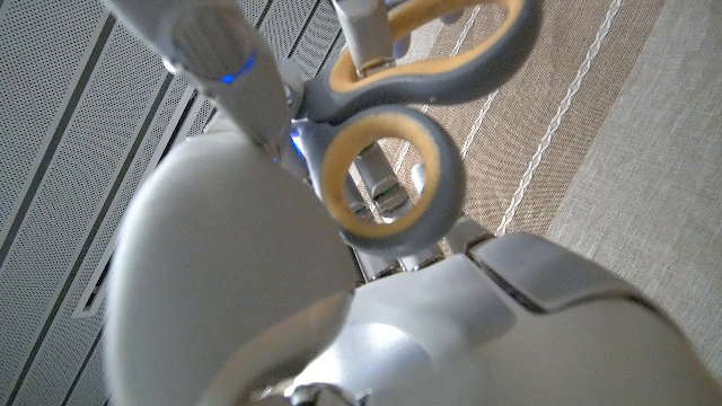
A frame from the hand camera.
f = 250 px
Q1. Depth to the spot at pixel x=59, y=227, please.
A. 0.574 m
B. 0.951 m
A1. B

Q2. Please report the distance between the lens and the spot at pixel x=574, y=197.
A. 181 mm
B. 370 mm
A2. B

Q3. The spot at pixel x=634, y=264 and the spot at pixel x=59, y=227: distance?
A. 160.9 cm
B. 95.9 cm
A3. A

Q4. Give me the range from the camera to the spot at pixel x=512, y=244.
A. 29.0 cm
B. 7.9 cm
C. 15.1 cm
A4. B

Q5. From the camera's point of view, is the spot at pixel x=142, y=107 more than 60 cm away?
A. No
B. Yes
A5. B

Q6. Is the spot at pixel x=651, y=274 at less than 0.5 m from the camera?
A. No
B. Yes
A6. B

